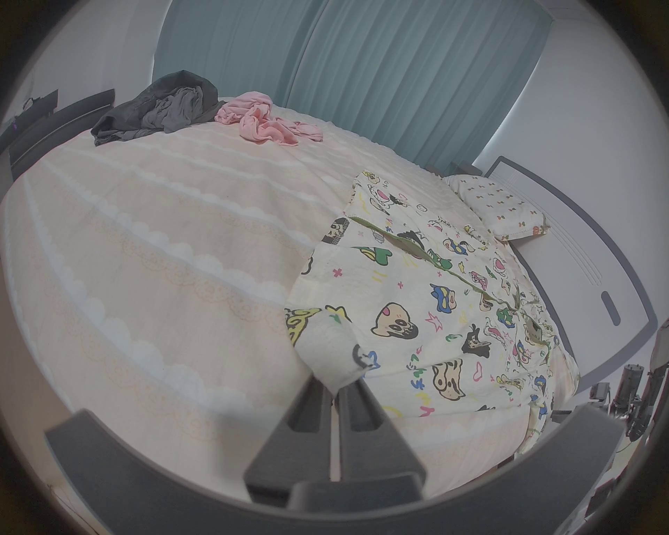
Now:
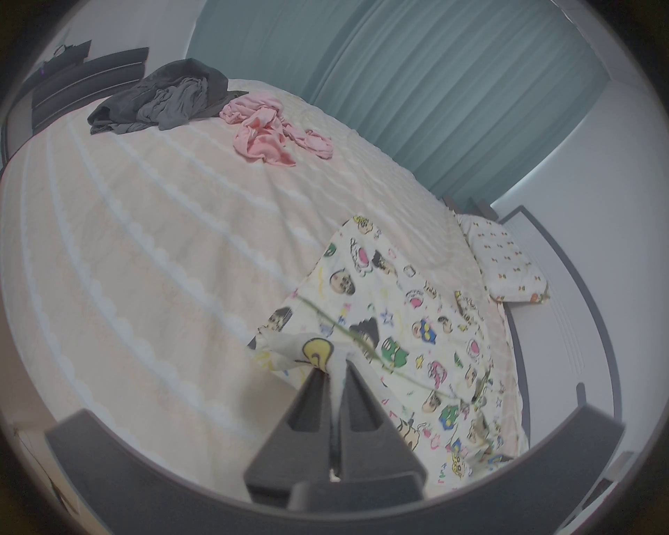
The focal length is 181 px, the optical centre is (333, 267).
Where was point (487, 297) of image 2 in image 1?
[493, 239]
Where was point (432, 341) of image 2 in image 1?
[464, 253]
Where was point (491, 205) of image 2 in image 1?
[473, 164]
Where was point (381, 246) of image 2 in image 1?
[392, 192]
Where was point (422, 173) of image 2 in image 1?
[402, 149]
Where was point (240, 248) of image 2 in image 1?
[283, 189]
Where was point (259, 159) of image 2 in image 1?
[268, 139]
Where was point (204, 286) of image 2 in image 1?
[262, 211]
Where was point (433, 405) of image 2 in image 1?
[487, 307]
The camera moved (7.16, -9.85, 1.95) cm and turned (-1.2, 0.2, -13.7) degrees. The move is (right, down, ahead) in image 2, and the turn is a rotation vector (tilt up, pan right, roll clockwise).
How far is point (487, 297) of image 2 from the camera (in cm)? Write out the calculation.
Same point in image 1: (493, 239)
Lens distortion: too large to triangulate
Estimated depth ≈ 62.2 cm
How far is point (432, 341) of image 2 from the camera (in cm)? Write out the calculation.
Same point in image 1: (464, 253)
Lens distortion: too large to triangulate
Estimated depth ≈ 27.4 cm
